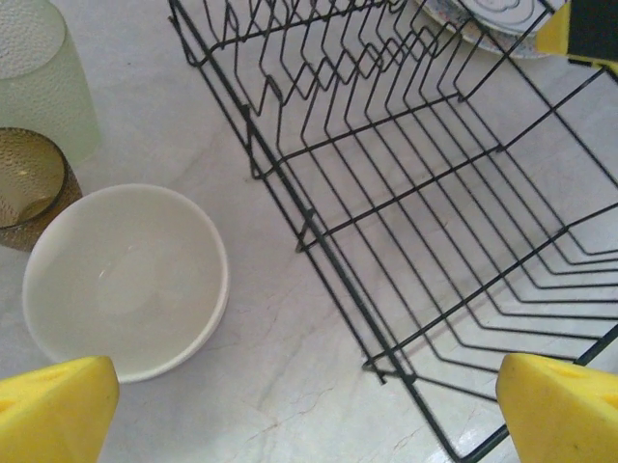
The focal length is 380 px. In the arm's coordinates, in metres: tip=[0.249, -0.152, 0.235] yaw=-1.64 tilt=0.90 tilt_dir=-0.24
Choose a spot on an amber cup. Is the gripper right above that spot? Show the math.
Amber cup: at (29, 188)
Going straight down, the gripper lands at: (244, 397)
Error right in the image ≈ -0.178 m
Error up in the image ≈ 0.148 m
Image right, in the arm's axes = (cos(yaw), sin(yaw)) = (cos(-1.64), sin(-1.64)) = (-0.069, -0.998)
Image up, in the arm's axes = (-sin(yaw), cos(yaw)) = (0.998, -0.069)
Move = error right × image right + error up × image up = -0.178 × (-0.069, -0.998) + 0.148 × (0.998, -0.069) = (0.160, 0.167) m
Target = tip + move = (0.249, -0.152) + (0.160, 0.167) = (0.409, 0.015) m
Distance to move = √(0.160² + 0.167²) = 0.231 m
Lined up (within 0.02 m)? 0.231 ≥ 0.02, so no
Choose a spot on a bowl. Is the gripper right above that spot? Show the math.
Bowl: at (126, 280)
Going straight down, the gripper lands at: (244, 397)
Error right in the image ≈ -0.098 m
Error up in the image ≈ 0.083 m
Image right, in the arm's axes = (cos(yaw), sin(yaw)) = (cos(-1.64), sin(-1.64)) = (-0.069, -0.998)
Image up, in the arm's axes = (-sin(yaw), cos(yaw)) = (0.998, -0.069)
Move = error right × image right + error up × image up = -0.098 × (-0.069, -0.998) + 0.083 × (0.998, -0.069) = (0.090, 0.092) m
Target = tip + move = (0.249, -0.152) + (0.090, 0.092) = (0.339, -0.060) m
Distance to move = √(0.090² + 0.092²) = 0.129 m
Lined up (within 0.02 m)? 0.129 ≥ 0.02, so no
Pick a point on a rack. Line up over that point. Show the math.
Rack: at (406, 193)
Going straight down, the gripper lands at: (244, 397)
Error right in the image ≈ 0.149 m
Error up in the image ≈ 0.190 m
Image right, in the arm's axes = (cos(yaw), sin(yaw)) = (cos(-1.64), sin(-1.64)) = (-0.069, -0.998)
Image up, in the arm's axes = (-sin(yaw), cos(yaw)) = (0.998, -0.069)
Move = error right × image right + error up × image up = 0.149 × (-0.069, -0.998) + 0.190 × (0.998, -0.069) = (0.179, -0.162) m
Target = tip + move = (0.249, -0.152) + (0.179, -0.162) = (0.428, -0.314) m
Distance to move = √(0.179² + (-0.162)²) = 0.241 m
Lined up to begin with (within 0.02 m)? 0.241 ≥ 0.02, so no
